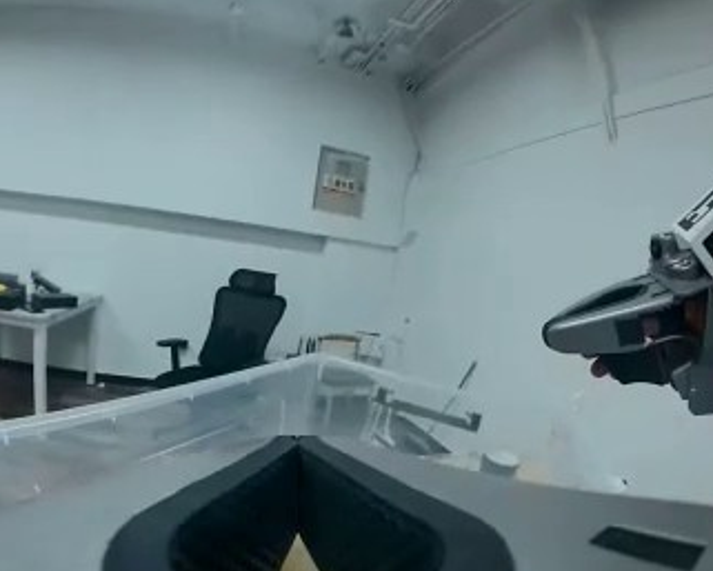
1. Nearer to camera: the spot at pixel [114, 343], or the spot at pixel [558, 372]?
the spot at pixel [558, 372]
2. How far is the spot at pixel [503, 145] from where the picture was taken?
2.15 m
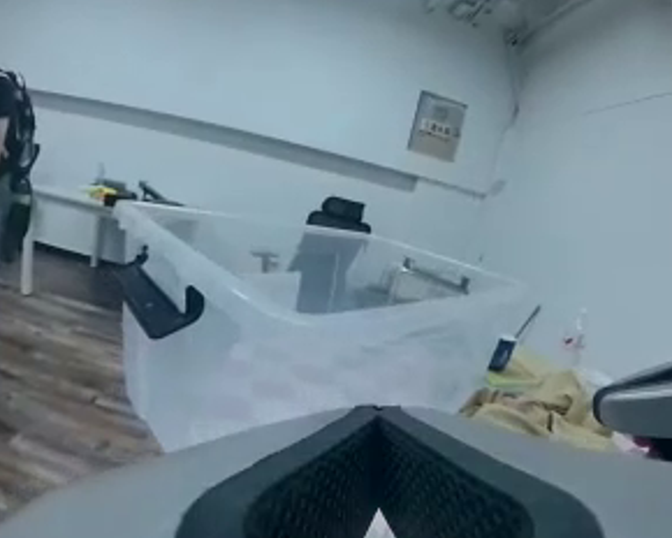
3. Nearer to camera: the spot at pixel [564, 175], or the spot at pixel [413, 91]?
the spot at pixel [564, 175]
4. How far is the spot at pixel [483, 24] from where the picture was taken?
2.63 m
